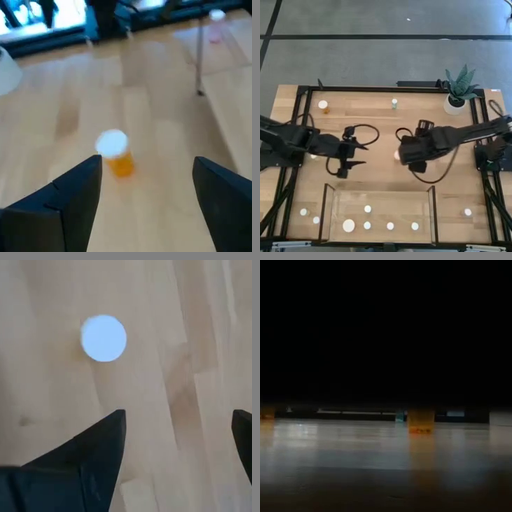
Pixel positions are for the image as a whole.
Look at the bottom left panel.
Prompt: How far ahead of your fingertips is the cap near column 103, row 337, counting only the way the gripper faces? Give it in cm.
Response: 12.2cm

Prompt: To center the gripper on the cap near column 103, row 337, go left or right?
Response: Left

